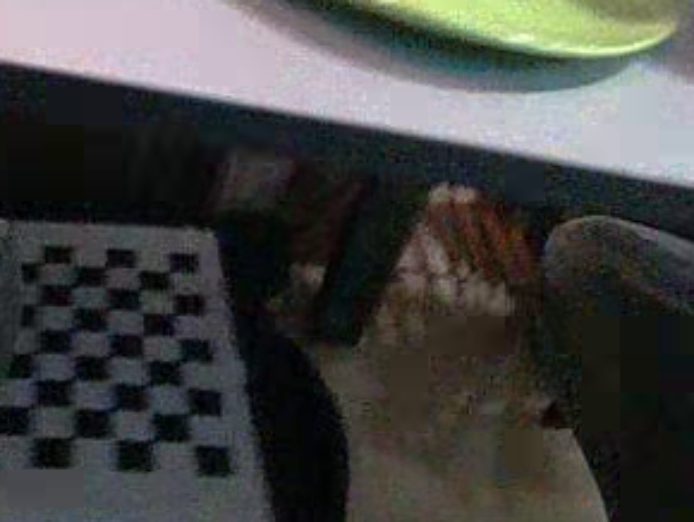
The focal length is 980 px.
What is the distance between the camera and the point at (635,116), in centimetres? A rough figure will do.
35
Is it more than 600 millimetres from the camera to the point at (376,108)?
No.
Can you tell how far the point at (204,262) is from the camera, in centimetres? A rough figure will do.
99
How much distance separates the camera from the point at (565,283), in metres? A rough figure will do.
0.10
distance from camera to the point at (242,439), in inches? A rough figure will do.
32
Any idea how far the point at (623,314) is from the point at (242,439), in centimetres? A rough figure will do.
75
